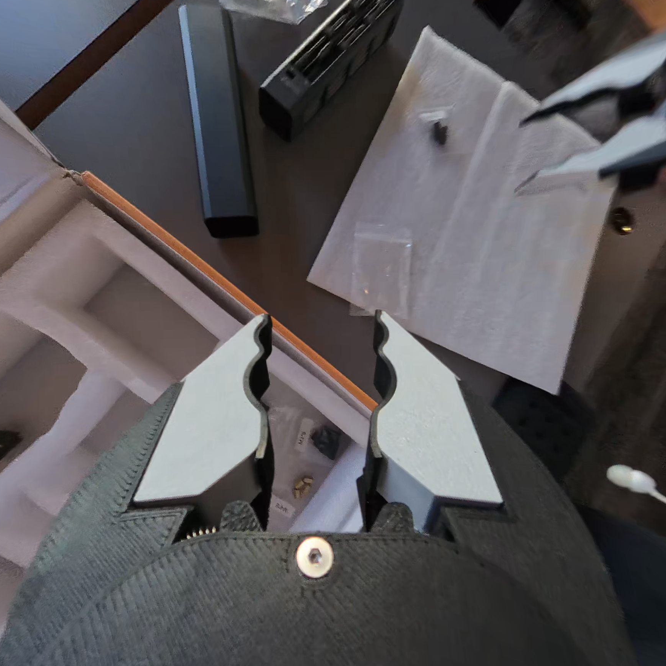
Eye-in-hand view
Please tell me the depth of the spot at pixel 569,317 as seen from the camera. Roughly 350 millimetres.
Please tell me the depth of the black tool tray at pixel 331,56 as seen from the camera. Roughly 285 millimetres.
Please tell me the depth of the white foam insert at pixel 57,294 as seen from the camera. Roughly 199 millimetres.
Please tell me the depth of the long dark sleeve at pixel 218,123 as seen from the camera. Roughly 254 millimetres.
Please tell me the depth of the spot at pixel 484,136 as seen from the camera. Roughly 354 millimetres.
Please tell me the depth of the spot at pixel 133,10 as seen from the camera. Roughly 291 millimetres.
